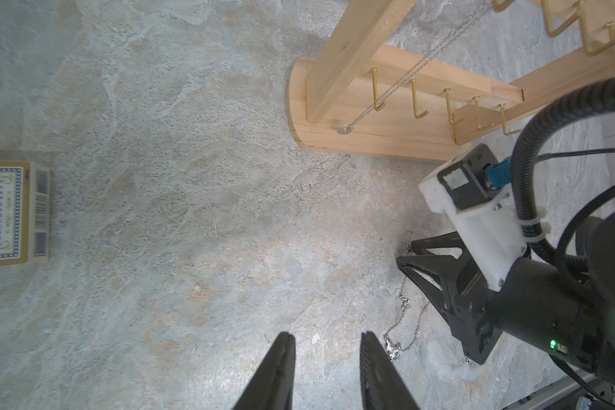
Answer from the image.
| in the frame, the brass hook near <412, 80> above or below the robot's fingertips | Above. |
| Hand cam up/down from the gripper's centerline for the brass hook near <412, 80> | Up. |
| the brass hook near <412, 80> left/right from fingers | 6.9 cm to the right. |
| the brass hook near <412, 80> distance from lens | 20.0 cm. |
